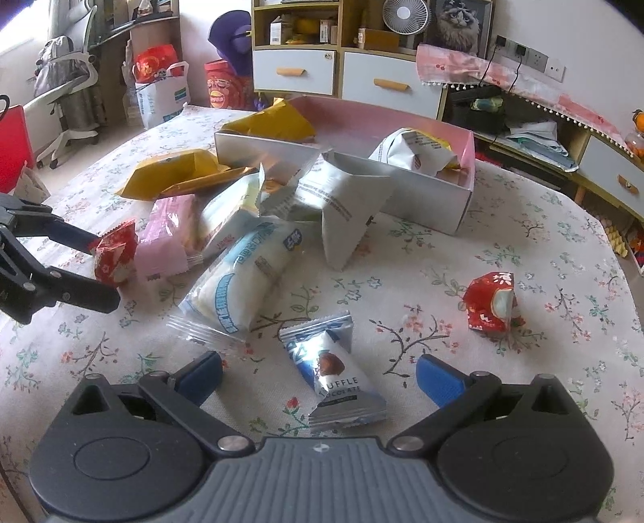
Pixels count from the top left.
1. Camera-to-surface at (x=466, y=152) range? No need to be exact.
30 cm from the camera.
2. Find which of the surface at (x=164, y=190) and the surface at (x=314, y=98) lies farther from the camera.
It's the surface at (x=314, y=98).
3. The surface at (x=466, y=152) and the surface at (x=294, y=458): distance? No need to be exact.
36 cm or so.
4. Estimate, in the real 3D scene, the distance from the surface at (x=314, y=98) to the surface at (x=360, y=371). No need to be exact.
Best guess: 39 cm.
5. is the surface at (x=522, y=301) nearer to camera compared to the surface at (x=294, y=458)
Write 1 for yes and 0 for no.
0
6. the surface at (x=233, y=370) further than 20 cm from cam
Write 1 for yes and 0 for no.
0
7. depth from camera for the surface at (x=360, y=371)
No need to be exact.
It's roughly 13 cm from the lens.
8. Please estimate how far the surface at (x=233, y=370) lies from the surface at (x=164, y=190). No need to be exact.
Looks like 17 cm.
